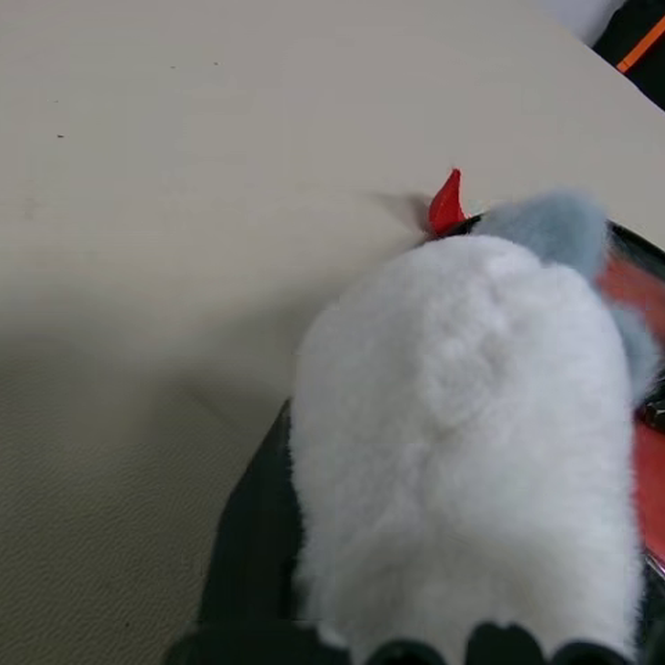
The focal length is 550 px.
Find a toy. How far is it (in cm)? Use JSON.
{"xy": [474, 444], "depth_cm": 5.6}
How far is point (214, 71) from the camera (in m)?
0.194
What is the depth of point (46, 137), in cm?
14.0
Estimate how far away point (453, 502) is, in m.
0.055
